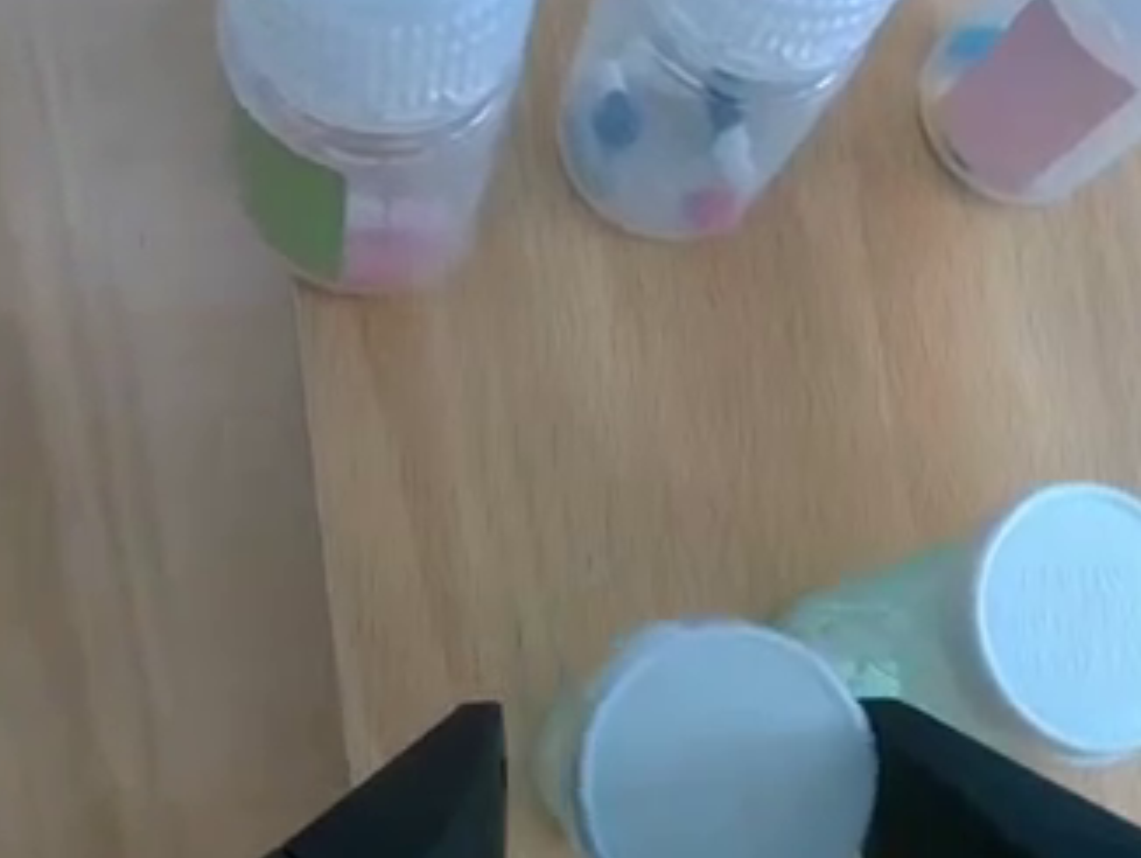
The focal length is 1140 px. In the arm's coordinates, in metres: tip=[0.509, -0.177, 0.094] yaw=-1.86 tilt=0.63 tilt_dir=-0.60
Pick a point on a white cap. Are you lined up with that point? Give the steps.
White cap: at (726, 779)
Spot straight below the gripper: (701, 743)
Gap right in the image ≈ -0.002 m
Gap up in the image ≈ -0.004 m
Image right, in the arm's axes = (cos(yaw), sin(yaw)) = (cos(-1.86), sin(-1.86)) = (-0.285, -0.958)
Image up, in the arm's axes = (-sin(yaw), cos(yaw)) = (0.958, -0.285)
Move = gap right × image right + gap up × image up = -0.002 × (-0.285, -0.958) + (-0.004) × (0.958, -0.285) = (-0.003, 0.003) m
Goal = tip + move = (0.509, -0.177) + (-0.003, 0.003) = (0.506, -0.174) m
Length of the move = √((-0.003)² + 0.003²) = 0.004 m
Lined up (within 0.02 m)? 0.004 < 0.02, so yes
